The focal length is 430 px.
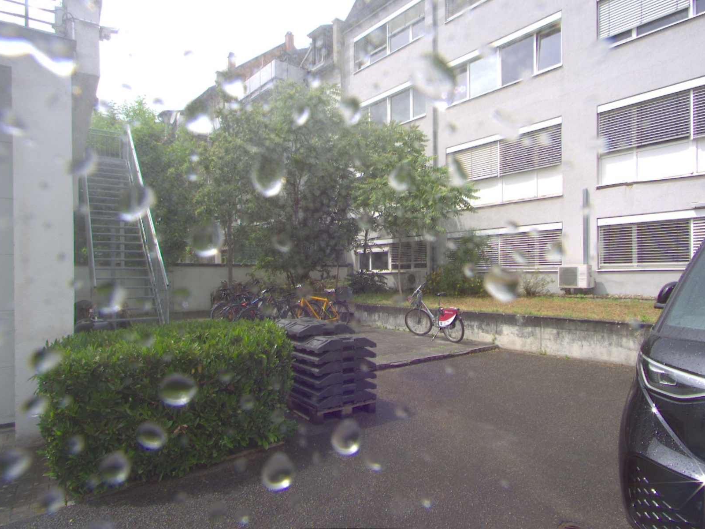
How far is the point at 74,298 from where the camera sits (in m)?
4.55

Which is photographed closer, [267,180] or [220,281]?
[267,180]

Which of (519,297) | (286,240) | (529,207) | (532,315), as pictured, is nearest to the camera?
(532,315)

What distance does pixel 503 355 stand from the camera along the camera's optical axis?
8049 millimetres

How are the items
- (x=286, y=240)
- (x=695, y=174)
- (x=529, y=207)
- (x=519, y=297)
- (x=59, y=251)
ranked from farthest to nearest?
(x=286, y=240)
(x=529, y=207)
(x=519, y=297)
(x=695, y=174)
(x=59, y=251)

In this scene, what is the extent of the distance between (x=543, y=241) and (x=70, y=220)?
12.7 metres

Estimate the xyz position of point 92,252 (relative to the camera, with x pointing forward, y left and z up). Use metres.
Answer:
(7.78, 4.71, 0.21)

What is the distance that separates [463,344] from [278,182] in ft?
22.6

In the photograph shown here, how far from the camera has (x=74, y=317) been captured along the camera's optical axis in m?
4.60

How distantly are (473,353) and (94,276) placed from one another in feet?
22.6

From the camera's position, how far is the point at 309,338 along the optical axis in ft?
16.0

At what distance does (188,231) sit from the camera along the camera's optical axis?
15785mm

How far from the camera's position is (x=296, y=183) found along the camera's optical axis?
15463mm

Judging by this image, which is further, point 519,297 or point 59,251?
point 519,297

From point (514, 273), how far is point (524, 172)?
3.18 meters

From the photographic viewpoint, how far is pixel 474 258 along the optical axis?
12906 mm

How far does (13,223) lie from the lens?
193 inches

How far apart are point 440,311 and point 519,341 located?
1.59 metres

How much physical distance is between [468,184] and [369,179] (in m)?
2.93

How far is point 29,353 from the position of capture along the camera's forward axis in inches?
171

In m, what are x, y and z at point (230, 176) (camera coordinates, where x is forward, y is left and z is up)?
(11.56, 3.25, 2.27)

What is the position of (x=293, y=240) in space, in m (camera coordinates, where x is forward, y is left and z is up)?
(14.84, 2.01, 0.79)

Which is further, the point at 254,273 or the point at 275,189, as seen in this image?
the point at 254,273
